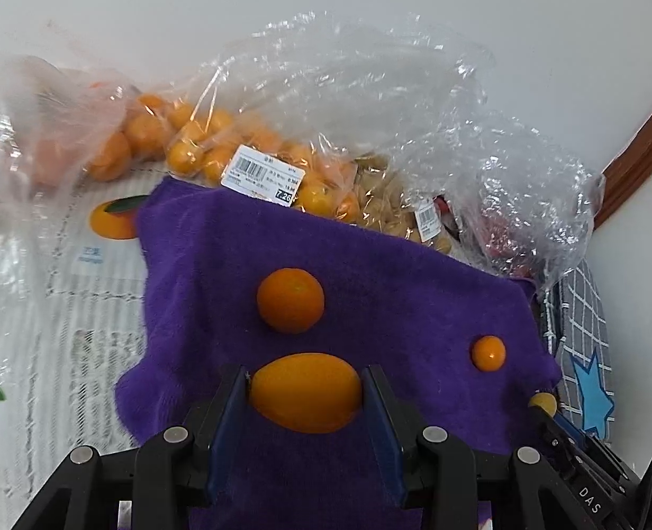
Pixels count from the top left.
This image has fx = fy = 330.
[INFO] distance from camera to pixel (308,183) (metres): 0.250
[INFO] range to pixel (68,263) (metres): 0.157
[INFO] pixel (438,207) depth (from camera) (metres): 0.309
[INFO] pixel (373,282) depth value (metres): 0.254
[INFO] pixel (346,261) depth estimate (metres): 0.240
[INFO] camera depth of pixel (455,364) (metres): 0.250
